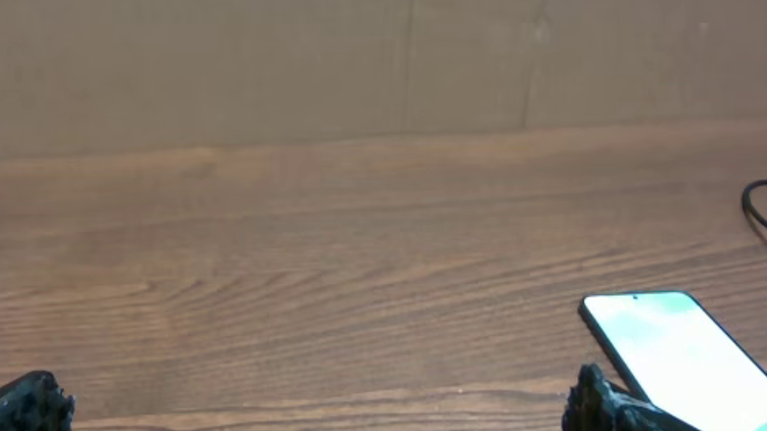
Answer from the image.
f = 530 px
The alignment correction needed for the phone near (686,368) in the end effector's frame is 20.9 centimeters to the right and 14.1 centimeters down.
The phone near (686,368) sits 30.0 centimeters from the gripper's fingertips.
